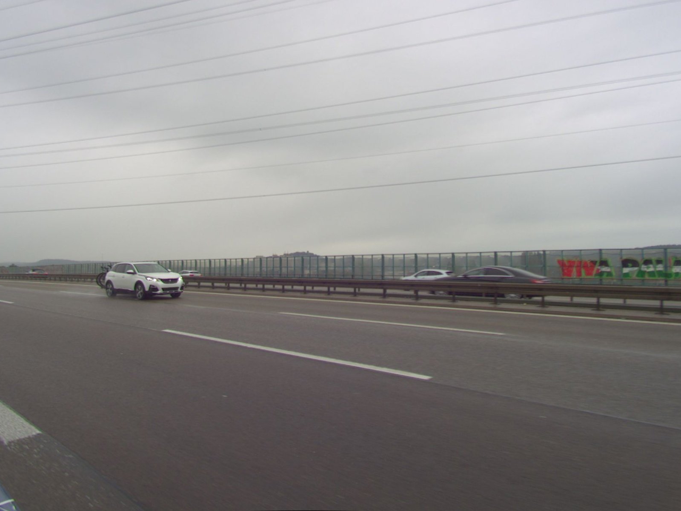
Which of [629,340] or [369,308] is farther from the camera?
[369,308]

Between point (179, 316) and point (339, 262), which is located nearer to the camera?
point (179, 316)

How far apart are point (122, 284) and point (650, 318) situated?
60.4 feet

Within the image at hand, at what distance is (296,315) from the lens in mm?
11094

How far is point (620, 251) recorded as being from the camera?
1136 inches

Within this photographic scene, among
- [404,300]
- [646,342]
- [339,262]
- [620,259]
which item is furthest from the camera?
[339,262]

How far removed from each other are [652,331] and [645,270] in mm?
23706

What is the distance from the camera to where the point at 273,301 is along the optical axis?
15.2 meters

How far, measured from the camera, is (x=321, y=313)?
11.6 meters

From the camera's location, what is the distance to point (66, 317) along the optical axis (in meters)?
11.2

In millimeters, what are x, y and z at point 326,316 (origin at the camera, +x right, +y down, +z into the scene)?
(-369, 1518, 10832)

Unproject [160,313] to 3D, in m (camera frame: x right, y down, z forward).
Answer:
(-5.22, 1.63, 11.93)

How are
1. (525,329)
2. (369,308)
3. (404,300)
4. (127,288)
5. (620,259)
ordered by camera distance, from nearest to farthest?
(525,329) → (369,308) → (404,300) → (127,288) → (620,259)

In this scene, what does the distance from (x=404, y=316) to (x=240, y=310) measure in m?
4.87

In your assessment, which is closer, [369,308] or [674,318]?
[674,318]

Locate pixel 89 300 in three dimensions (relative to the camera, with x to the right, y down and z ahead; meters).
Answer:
(-10.37, 1.82, 16.80)

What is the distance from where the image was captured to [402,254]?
125 feet

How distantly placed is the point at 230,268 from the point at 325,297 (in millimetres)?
38589

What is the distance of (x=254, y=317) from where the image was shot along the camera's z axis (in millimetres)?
10635

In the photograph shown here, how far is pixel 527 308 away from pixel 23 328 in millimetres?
12737

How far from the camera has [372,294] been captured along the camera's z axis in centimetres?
1688

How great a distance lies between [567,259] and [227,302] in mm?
24948

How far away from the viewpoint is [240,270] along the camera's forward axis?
2040 inches
